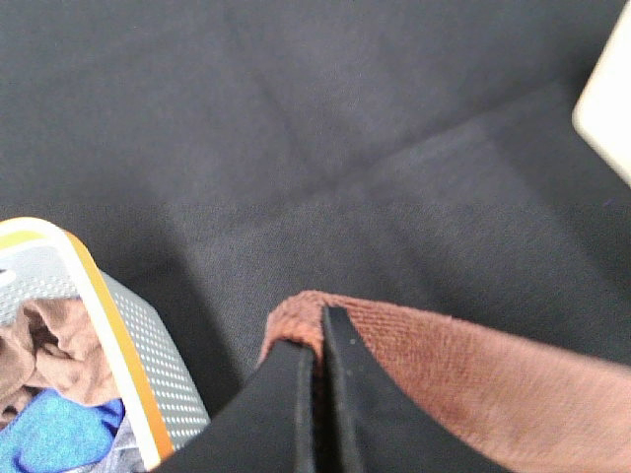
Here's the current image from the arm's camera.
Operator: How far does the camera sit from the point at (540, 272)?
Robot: 49.7cm
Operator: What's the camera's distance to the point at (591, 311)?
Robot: 47.8cm
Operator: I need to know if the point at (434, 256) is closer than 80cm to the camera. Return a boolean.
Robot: True
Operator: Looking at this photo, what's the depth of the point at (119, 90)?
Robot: 63.8cm
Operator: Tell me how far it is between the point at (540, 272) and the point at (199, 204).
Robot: 37.4cm
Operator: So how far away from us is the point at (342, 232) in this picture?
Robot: 53.4cm
